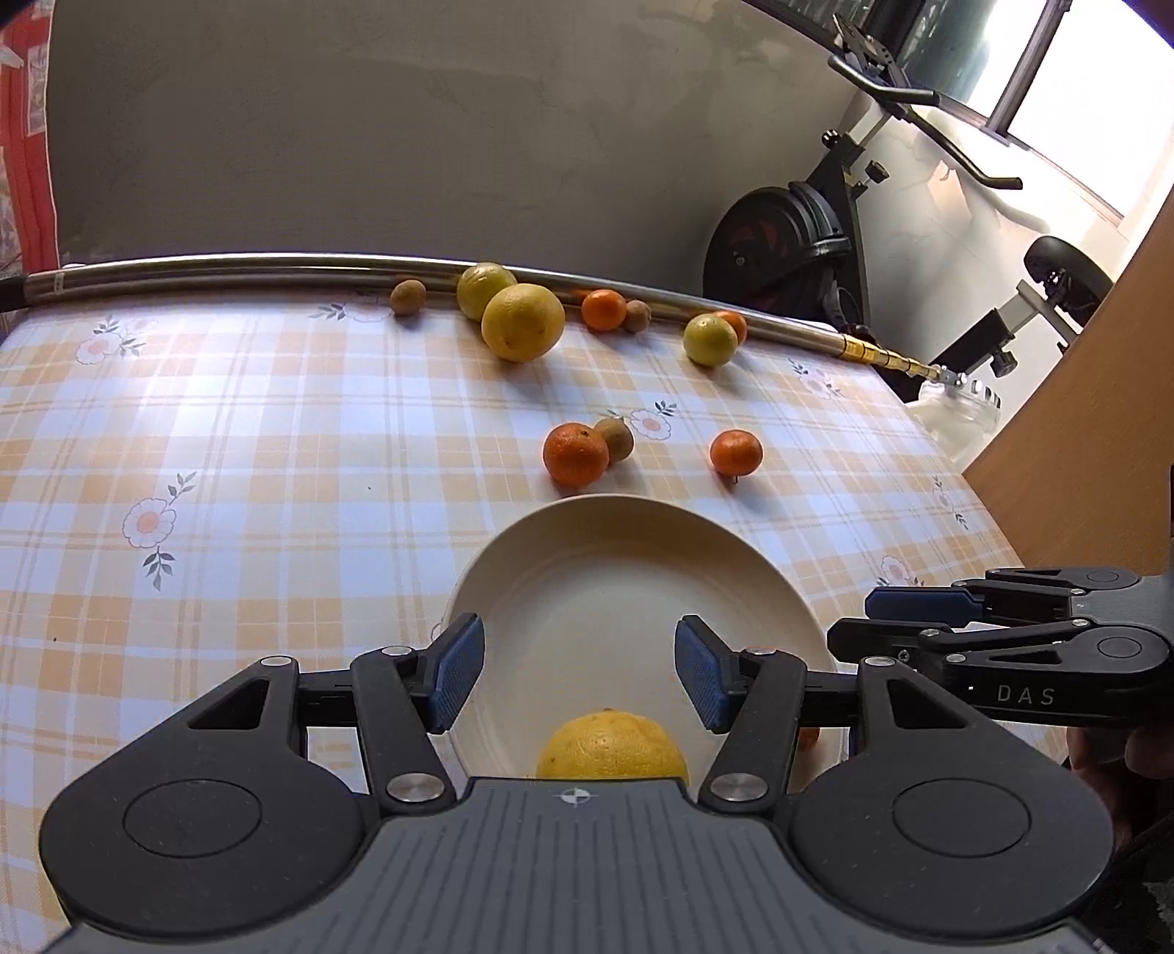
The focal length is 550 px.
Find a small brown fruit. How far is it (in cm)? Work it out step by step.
Position in the image: (613, 432)
Edges: (606, 418), (624, 459)
Apparent size = sqrt((624 - 606)**2 + (459 - 418)**2) = 45 px
True size ~ 2.7 cm
Distance from the camera = focal length * true size / apparent size = 550 * 2.7 / 45 = 33.0 cm
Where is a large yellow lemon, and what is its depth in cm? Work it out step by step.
Position in the image: (523, 319)
Edges: (490, 348), (555, 296)
Apparent size = sqrt((555 - 490)**2 + (348 - 296)**2) = 83 px
True size ~ 5.7 cm
Distance from the camera = focal length * true size / apparent size = 550 * 5.7 / 83 = 37.8 cm
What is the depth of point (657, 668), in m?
0.256
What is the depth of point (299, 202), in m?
1.112
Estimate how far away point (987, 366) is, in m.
0.784
